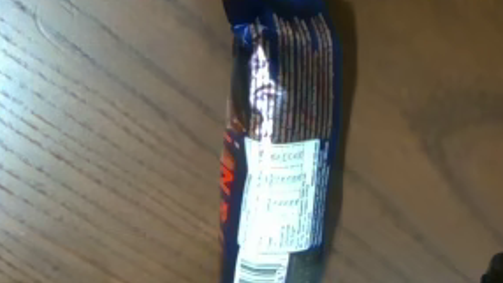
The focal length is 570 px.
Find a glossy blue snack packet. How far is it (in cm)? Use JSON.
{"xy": [282, 113], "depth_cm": 17.2}
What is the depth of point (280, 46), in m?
0.166
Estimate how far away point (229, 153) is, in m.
0.193
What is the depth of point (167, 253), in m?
0.226
